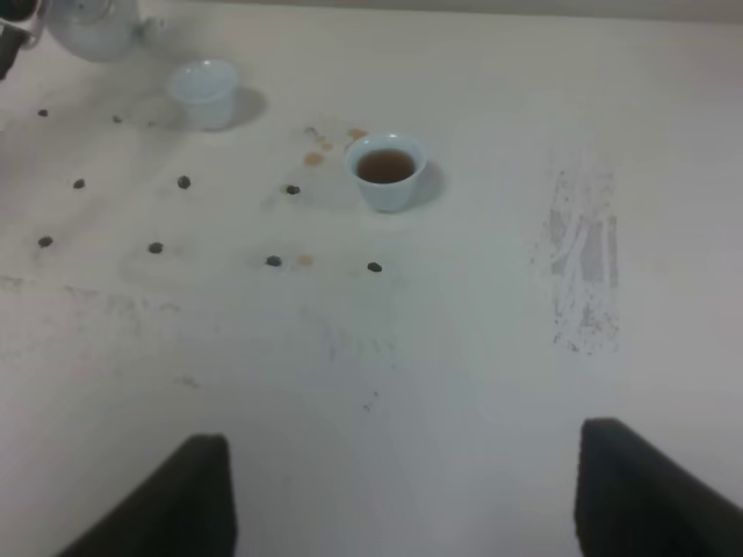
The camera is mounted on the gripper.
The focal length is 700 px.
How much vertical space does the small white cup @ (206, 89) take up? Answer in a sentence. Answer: In this pose, the height of the small white cup @ (206, 89) is 0.041 m.
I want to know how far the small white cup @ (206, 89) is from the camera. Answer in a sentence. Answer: In this image, the depth of the small white cup @ (206, 89) is roughly 0.607 m.
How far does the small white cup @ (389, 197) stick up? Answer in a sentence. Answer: As it sits, the small white cup @ (389, 197) is 0.042 m tall.
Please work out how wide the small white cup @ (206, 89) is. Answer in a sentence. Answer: The small white cup @ (206, 89) is roughly 0.053 m across.
